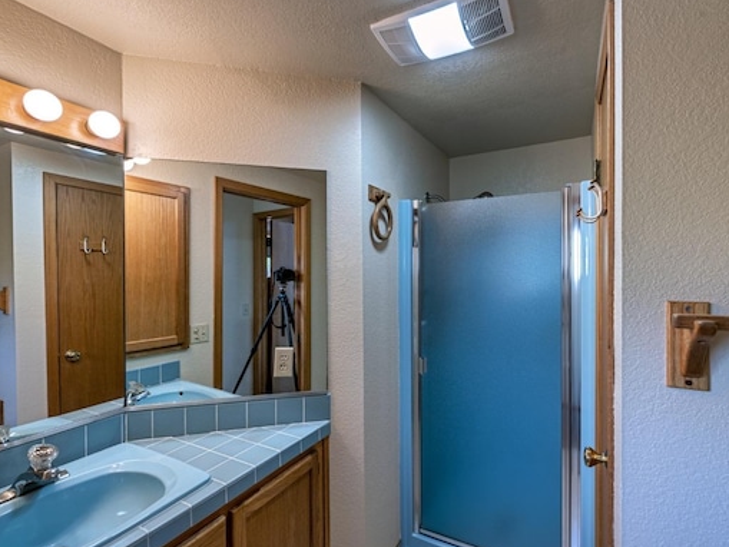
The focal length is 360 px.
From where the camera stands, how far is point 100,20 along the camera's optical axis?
1.24 meters

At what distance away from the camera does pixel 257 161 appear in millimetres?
1538

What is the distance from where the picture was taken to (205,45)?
1.35 meters

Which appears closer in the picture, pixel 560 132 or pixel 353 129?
pixel 353 129

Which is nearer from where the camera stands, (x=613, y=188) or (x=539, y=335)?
(x=613, y=188)

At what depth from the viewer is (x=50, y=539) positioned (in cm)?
106

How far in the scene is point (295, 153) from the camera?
155 cm

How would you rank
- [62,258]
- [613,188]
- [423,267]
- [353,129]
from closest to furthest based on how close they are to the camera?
[613,188]
[62,258]
[353,129]
[423,267]

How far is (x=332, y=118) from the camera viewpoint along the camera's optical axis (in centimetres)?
156

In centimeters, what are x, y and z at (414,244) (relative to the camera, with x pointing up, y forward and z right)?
(16, 192, 27)

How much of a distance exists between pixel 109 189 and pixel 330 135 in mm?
850

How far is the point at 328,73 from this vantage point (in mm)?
1509

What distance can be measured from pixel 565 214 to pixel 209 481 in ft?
5.50

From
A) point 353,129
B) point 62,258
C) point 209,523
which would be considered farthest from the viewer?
point 353,129

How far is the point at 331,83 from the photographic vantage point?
1.55 metres

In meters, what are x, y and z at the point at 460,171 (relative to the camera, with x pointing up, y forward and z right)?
(0.75, 2.60, 0.71)

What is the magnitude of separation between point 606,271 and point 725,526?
1.99 feet

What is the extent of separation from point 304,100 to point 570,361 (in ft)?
5.29

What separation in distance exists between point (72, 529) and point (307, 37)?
169cm

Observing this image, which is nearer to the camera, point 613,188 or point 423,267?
point 613,188

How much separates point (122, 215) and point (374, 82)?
1127 millimetres

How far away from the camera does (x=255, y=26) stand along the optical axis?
48.3 inches

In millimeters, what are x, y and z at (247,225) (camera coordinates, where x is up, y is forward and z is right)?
(205, 1586, -492)
